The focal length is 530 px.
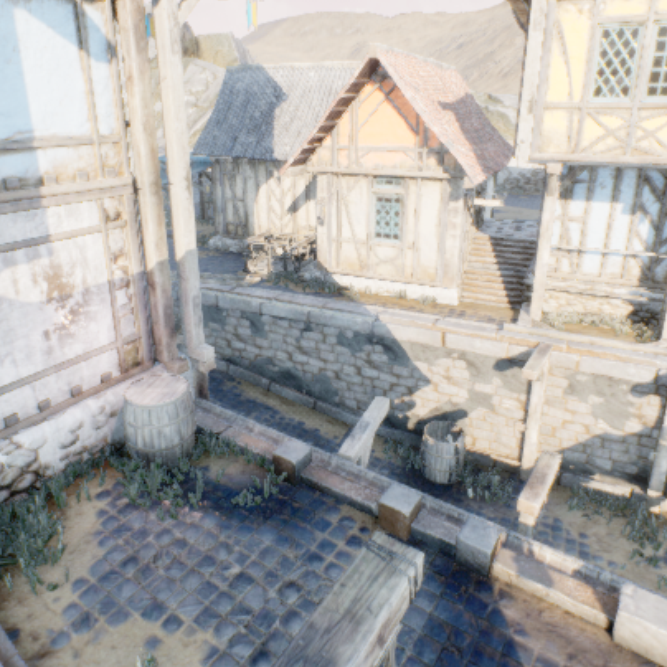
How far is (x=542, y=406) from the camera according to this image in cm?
1208

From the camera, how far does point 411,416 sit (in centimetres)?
1379

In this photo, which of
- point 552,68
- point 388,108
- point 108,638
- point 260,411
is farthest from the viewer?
point 260,411

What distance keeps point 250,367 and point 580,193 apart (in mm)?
9721

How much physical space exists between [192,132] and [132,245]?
28871 mm

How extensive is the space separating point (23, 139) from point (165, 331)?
3500mm

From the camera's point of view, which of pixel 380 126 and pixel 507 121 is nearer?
pixel 380 126

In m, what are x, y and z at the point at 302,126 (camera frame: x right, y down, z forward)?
(-1.04, -6.95, 16.92)

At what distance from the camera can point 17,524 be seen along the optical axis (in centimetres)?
674

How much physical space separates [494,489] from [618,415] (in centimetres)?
313

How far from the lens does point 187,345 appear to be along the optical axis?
925 centimetres

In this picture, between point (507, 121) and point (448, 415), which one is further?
point (507, 121)

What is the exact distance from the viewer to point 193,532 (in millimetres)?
6859

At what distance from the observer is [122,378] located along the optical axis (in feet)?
27.1

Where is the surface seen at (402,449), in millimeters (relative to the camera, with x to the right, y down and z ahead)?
(1678, 2806, 13570)

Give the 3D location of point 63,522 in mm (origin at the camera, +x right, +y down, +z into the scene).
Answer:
(-3462, 2370, 6977)

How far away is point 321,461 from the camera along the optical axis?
8.12 metres

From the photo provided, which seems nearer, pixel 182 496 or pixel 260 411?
pixel 182 496

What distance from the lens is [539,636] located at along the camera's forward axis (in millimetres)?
5695

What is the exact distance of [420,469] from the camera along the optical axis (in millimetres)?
13197

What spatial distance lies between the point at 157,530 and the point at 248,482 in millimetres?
1346

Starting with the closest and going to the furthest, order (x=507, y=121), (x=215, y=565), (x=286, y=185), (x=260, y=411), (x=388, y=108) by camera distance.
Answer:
(x=215, y=565) → (x=388, y=108) → (x=260, y=411) → (x=286, y=185) → (x=507, y=121)

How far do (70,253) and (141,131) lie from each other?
1990 millimetres
